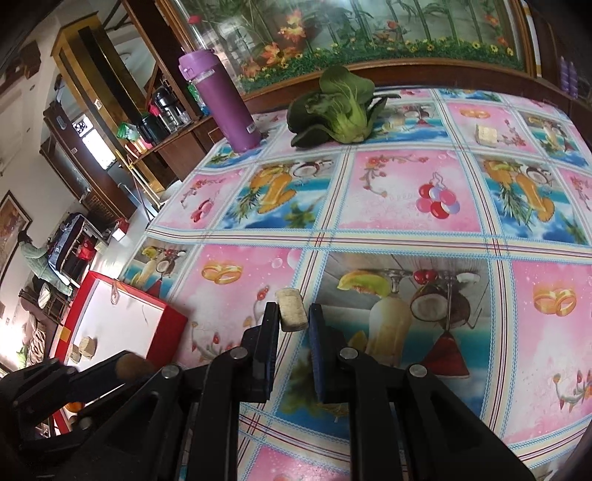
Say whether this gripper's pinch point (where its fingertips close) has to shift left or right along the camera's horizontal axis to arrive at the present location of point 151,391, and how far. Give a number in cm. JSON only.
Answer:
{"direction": "left", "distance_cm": 4.7}

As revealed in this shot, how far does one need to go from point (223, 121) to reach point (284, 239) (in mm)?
290

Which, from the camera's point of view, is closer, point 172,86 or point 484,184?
point 484,184

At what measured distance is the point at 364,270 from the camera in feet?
0.515

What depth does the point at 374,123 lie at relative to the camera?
11.43 inches

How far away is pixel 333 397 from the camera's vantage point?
6.6 cm

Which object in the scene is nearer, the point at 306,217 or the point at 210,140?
the point at 306,217

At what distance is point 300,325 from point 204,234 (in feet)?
0.645

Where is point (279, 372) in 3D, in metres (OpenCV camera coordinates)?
(-0.009, 0.079, 0.134)

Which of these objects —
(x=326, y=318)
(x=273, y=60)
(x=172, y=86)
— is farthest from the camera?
(x=172, y=86)

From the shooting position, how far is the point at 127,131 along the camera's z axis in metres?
1.262

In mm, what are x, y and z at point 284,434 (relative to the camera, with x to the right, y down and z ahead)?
(-6, 112, 105)

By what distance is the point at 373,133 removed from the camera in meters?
0.272

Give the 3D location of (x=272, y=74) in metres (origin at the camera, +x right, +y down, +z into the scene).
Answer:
(-0.112, -0.941, 0.946)

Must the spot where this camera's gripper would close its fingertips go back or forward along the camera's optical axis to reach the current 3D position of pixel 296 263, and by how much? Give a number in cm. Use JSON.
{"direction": "forward", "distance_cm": 5.5}

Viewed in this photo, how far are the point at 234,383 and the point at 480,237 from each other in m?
0.184

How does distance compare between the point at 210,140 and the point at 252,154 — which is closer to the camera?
the point at 252,154

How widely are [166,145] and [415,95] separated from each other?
1521mm

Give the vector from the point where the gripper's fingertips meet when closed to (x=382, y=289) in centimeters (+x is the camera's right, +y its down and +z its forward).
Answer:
(5.8, -1.1, 1.4)

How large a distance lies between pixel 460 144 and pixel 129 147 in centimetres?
209.8

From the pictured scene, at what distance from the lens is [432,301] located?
123mm

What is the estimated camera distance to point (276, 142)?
1.179 ft

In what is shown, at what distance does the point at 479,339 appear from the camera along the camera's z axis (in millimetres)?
95

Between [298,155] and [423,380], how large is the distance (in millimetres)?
298

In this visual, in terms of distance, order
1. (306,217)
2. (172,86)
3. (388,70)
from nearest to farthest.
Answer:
(306,217) < (388,70) < (172,86)

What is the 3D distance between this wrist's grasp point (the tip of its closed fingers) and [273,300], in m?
0.045

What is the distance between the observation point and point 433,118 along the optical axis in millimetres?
247
